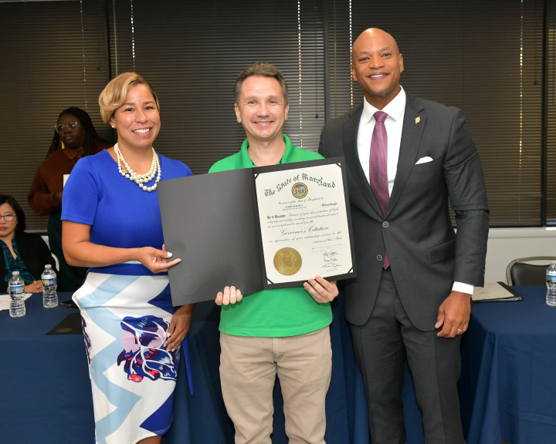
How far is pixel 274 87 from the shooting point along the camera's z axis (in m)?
1.52

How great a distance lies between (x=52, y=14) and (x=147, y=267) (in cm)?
401

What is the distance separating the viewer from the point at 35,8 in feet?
14.1

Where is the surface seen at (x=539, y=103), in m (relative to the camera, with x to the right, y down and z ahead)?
(2.50, -1.13, 4.27)

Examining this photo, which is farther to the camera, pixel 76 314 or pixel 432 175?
pixel 76 314

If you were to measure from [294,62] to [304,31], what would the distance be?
0.30m

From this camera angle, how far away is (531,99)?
4.26 m

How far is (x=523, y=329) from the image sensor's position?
1.82 metres

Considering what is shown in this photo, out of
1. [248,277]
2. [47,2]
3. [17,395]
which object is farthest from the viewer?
[47,2]

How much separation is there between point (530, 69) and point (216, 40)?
9.88 ft

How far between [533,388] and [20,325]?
2199mm

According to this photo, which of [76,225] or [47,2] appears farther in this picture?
[47,2]

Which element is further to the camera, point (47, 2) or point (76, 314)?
point (47, 2)

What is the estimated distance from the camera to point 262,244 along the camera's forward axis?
147 cm

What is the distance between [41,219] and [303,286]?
12.3ft

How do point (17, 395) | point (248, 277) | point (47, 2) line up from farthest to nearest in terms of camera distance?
point (47, 2) → point (17, 395) → point (248, 277)

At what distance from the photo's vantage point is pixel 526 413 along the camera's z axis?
1784 mm

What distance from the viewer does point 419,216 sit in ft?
5.22

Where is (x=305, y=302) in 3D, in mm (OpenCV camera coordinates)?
(94, 278, 1537)

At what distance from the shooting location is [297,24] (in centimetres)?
429

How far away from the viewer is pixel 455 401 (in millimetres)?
1658

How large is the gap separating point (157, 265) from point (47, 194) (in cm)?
264

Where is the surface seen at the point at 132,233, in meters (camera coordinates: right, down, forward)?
(-0.49, 0.04, 1.52)
